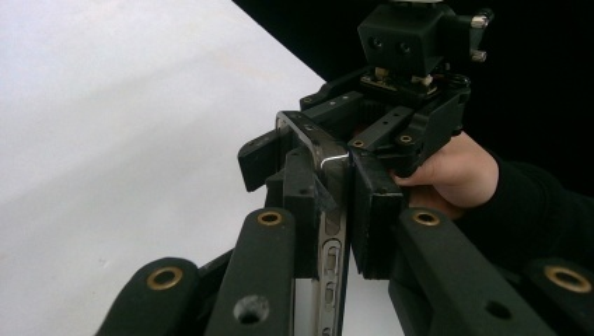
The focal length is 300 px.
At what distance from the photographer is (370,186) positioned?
0.082 metres

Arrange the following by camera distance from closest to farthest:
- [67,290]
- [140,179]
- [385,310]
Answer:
[67,290] < [140,179] < [385,310]

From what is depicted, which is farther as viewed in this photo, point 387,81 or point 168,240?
point 168,240

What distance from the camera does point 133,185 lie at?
235 millimetres

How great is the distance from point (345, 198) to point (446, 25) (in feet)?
0.404

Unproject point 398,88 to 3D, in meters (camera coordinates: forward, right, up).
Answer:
(0.174, 0.059, 0.045)

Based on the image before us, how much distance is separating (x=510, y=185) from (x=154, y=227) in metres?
0.265

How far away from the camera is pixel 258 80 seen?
40.1 cm

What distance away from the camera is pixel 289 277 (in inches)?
2.23

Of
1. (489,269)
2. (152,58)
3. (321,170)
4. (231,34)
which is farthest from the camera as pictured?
(231,34)

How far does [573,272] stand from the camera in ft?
0.202

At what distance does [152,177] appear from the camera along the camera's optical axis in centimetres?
24.7

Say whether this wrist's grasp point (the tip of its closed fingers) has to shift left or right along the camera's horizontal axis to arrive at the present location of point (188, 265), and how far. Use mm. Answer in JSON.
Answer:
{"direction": "left", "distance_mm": 33}

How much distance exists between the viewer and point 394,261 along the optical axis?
8.2 cm

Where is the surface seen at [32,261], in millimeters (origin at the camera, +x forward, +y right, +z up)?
(178, -155, -56)

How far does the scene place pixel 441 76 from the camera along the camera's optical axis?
176 millimetres

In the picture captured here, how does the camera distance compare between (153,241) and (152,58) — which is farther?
(152,58)

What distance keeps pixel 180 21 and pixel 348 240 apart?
392 millimetres

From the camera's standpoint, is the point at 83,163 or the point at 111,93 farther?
the point at 111,93

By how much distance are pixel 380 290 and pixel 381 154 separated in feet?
0.687

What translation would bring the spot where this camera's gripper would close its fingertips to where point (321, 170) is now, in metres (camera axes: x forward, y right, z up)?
(-0.016, -0.002, 0.006)

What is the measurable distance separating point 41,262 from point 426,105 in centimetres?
23.9

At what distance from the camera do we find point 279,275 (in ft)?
0.187

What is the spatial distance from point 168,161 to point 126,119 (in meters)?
0.053

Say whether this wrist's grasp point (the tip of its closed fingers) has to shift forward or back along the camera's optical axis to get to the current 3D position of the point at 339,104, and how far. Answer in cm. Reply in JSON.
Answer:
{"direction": "forward", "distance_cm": 7.1}

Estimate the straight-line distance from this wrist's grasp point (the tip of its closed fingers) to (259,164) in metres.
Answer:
0.053

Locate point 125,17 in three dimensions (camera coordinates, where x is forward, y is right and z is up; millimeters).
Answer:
(337, -190, 168)
